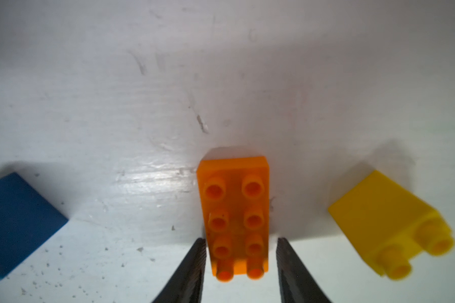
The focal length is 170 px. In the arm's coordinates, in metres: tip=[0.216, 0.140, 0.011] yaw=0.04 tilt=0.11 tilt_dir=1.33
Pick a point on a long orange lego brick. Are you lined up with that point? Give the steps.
Long orange lego brick: pixel (234, 210)
Going straight down, the gripper lands at: (240, 246)
Error right in the picture ≈ -0.003 m
Error up in the picture ≈ 0.029 m
Picture right, in the arm's axes = (cos(yaw), sin(yaw)) = (cos(0.04), sin(0.04)) = (0.999, 0.040)
Picture up, in the arm's axes = (-sin(yaw), cos(yaw)) = (-0.040, 0.999)
Move = error right × picture right + error up × picture up = -0.003 × (0.999, 0.040) + 0.029 × (-0.040, 0.999) = (-0.004, 0.029) m
New position = tip + move = (0.216, 0.140) + (-0.004, 0.029) = (0.212, 0.169) m
Distance to move = √((-0.004)² + 0.029²) = 0.029 m
Lined up (within 0.02 m)? 0.029 ≥ 0.02, so no
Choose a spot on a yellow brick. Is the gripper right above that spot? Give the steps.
Yellow brick: pixel (384, 223)
Going straight down, the gripper lands at: (240, 246)
Error right in the picture ≈ 0.060 m
Error up in the picture ≈ 0.029 m
Picture right, in the arm's axes = (cos(yaw), sin(yaw)) = (cos(0.04), sin(0.04)) = (0.999, 0.040)
Picture up, in the arm's axes = (-sin(yaw), cos(yaw)) = (-0.040, 0.999)
Move = error right × picture right + error up × picture up = 0.060 × (0.999, 0.040) + 0.029 × (-0.040, 0.999) = (0.059, 0.031) m
New position = tip + move = (0.216, 0.140) + (0.059, 0.031) = (0.275, 0.171) m
Distance to move = √(0.059² + 0.031²) = 0.067 m
Lined up (within 0.02 m)? 0.067 ≥ 0.02, so no
